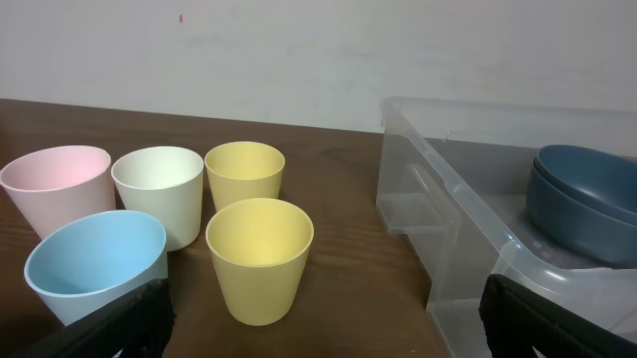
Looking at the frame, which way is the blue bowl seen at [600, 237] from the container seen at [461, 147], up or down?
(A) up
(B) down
(B) down
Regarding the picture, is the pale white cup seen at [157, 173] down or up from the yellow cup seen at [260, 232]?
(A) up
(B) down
(A) up
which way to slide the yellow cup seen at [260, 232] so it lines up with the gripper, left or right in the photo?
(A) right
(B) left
(A) right
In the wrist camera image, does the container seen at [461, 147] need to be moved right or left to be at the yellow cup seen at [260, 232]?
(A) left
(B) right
(A) left
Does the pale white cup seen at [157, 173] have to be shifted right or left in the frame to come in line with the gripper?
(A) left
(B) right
(B) right
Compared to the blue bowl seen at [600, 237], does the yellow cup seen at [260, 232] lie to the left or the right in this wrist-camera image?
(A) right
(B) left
(B) left
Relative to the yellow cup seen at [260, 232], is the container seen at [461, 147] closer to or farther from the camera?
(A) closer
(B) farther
(B) farther
